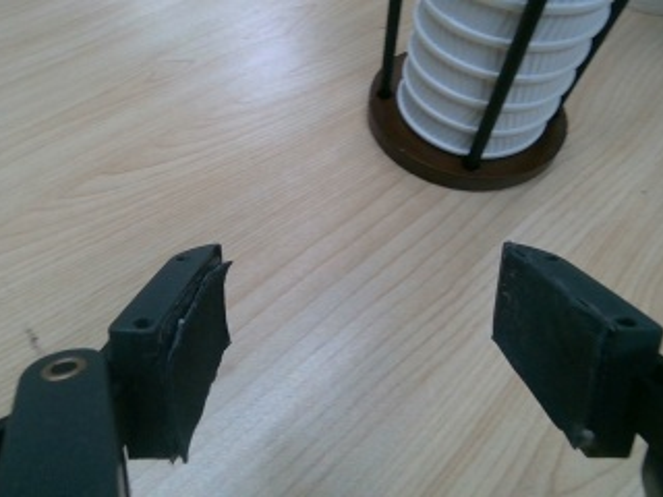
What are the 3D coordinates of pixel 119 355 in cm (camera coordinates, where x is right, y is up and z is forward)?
(-3.3, -1.7, 6.8)

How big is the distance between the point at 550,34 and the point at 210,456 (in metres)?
0.20

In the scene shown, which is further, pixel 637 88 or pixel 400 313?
pixel 637 88

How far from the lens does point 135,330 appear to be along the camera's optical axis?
0.07 meters

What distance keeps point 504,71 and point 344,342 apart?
4.90 inches

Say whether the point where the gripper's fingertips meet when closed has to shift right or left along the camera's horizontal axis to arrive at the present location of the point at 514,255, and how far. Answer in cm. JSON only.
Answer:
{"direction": "right", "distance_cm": 3.3}

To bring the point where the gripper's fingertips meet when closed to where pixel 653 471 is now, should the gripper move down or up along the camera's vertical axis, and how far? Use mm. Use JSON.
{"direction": "down", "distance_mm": 25}

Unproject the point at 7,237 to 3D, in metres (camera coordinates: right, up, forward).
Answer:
(-0.151, 0.005, 0.203)

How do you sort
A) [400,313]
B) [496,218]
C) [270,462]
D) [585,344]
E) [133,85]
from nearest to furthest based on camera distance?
1. [585,344]
2. [270,462]
3. [400,313]
4. [496,218]
5. [133,85]

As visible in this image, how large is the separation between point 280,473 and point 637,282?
0.575ft

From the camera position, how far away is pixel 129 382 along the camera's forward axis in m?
0.07

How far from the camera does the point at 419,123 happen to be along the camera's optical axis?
0.23m

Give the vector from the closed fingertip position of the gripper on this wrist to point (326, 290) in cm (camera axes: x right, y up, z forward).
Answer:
(-0.8, -1.1, 8.3)

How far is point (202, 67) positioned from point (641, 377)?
0.895 feet

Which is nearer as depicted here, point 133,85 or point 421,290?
point 421,290

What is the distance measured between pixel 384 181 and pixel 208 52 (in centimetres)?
14.7

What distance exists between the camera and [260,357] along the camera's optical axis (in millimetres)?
180

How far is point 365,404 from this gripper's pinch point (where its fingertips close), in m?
0.08

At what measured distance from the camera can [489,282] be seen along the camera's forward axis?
0.20 m

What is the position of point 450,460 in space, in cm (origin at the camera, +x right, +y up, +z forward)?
(4.3, -7.7, 16.3)

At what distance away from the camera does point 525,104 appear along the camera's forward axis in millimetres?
199

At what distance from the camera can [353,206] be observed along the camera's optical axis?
22.2 centimetres

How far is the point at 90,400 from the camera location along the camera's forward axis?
0.193ft

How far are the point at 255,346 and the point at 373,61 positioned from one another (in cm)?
19.6

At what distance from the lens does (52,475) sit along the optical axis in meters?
0.05

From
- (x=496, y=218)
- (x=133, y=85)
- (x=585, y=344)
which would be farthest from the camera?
(x=133, y=85)

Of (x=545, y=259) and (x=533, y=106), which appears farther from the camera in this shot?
(x=533, y=106)
